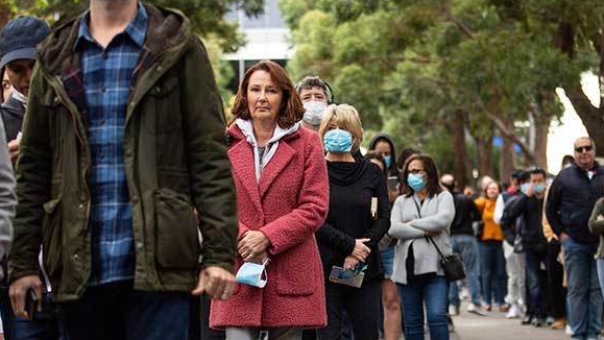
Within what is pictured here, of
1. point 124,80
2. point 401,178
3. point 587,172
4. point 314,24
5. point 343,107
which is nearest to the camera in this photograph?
point 124,80

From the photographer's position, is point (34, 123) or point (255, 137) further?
point (255, 137)

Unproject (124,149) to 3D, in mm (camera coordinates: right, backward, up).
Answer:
(-573, -6561, 65)

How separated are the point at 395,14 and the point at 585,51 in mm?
4803

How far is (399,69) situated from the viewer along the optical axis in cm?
5179

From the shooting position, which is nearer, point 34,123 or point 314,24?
point 34,123

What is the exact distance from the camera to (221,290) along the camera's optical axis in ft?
21.5

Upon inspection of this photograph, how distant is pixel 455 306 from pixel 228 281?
2587cm

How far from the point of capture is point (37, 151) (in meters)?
6.80

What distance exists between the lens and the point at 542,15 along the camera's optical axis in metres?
34.0

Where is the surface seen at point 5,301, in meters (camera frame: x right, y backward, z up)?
(-1.15, -7.90, -0.51)

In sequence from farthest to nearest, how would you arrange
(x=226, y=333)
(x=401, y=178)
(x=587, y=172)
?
(x=587, y=172), (x=401, y=178), (x=226, y=333)

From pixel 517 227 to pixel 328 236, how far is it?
14545 mm

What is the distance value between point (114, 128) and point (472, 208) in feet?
73.2

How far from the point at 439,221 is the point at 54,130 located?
9.67 metres

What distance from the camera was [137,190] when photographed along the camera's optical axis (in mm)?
6513

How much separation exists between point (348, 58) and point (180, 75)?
153 ft

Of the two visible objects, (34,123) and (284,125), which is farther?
(284,125)

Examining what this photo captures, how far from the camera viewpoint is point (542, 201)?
2606 cm

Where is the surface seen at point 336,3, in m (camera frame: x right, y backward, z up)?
(0.71, -41.46, 3.42)

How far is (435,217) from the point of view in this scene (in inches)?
638

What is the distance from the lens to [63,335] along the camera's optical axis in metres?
7.58

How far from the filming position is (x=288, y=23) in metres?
73.9
